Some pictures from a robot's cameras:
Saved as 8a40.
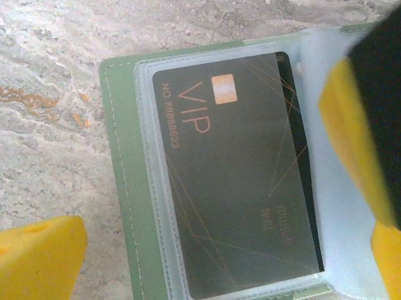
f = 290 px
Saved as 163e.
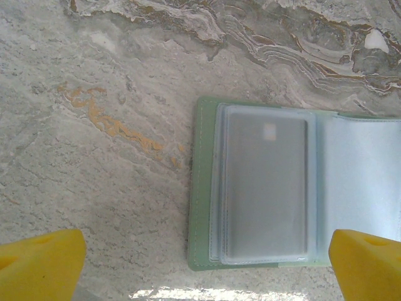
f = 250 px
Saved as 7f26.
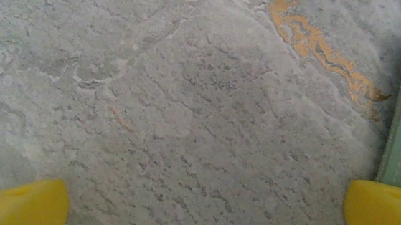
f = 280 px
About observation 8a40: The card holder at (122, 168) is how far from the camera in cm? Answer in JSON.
{"result_cm": 11.5}
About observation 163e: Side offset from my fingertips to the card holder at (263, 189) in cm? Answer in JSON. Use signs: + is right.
{"right_cm": 3.7}
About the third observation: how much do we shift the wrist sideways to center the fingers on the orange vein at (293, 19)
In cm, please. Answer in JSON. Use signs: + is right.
{"right_cm": 2.8}
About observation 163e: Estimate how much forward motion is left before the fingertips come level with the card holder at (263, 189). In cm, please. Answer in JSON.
{"result_cm": 6.6}
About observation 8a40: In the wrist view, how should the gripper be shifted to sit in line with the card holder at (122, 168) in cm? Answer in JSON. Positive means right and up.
{"right_cm": -4.3, "up_cm": 0.6}
